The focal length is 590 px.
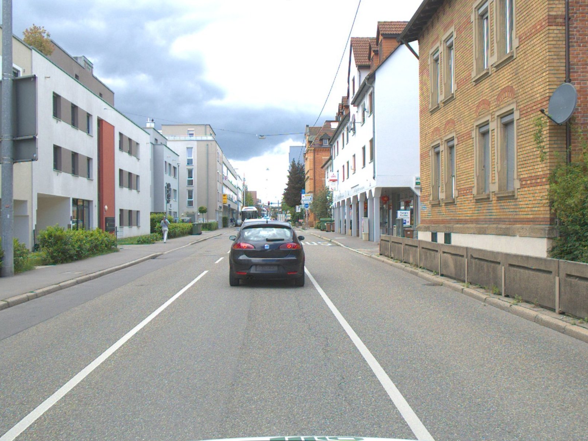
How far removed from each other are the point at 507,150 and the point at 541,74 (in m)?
2.73

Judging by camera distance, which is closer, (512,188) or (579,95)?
(579,95)

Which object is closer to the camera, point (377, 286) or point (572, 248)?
point (572, 248)

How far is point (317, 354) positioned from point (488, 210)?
11.6 metres

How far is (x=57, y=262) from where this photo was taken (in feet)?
66.1

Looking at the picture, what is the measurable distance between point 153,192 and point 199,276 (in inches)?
2025

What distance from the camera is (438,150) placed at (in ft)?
72.1

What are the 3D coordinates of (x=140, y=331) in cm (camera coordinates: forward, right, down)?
(818, -212, 146)

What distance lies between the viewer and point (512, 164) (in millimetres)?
15735

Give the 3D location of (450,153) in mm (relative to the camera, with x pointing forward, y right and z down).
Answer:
(20760, 5468, -2213)

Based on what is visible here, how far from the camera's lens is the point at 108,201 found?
43400mm

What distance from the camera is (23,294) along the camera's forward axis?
12089 mm

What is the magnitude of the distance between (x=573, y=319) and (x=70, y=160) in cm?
3172

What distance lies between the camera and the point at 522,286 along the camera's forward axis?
10.6m

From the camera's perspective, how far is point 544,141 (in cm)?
1261

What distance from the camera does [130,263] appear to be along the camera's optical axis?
20838 millimetres

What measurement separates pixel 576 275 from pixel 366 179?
3017cm

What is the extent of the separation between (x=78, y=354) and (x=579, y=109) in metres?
11.5

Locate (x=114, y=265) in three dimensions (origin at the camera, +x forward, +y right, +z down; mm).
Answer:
(19550, -5947, 1419)

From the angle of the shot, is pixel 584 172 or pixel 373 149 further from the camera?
pixel 373 149

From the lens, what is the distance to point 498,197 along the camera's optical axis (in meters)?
16.2

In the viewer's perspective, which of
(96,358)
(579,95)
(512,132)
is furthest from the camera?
(512,132)

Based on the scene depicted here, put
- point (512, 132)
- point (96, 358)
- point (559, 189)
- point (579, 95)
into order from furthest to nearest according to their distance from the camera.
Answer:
point (512, 132) > point (579, 95) > point (559, 189) > point (96, 358)
